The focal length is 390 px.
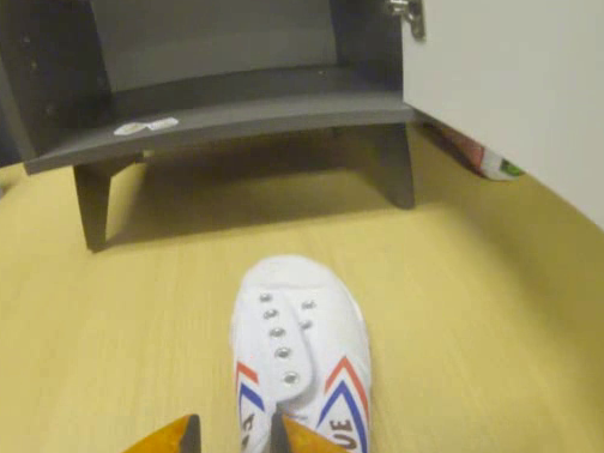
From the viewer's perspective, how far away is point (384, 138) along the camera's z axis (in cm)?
40.8

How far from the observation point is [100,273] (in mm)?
344

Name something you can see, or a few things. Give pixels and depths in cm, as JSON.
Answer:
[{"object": "open shoe cabinet", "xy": [197, 25], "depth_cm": 48.0}]

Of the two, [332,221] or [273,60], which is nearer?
[332,221]

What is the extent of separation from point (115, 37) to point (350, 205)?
0.422 metres

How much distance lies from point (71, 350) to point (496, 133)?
36.9 cm

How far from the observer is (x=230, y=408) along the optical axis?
22.6 centimetres

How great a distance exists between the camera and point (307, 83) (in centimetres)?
44.3

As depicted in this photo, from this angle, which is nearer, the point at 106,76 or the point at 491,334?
the point at 491,334

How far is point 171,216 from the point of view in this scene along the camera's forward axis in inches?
16.86

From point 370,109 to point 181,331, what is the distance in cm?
26.9

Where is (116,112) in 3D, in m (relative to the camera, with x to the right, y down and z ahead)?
(-0.203, -0.155, 0.394)

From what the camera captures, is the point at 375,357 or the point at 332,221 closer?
the point at 375,357

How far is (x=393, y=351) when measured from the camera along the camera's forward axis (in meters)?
0.266

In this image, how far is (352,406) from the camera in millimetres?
172

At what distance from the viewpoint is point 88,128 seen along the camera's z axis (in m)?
0.345

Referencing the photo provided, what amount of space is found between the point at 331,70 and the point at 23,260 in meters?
0.488

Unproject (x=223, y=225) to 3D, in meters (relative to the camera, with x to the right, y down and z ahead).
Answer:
(-0.082, -0.001, 0.408)
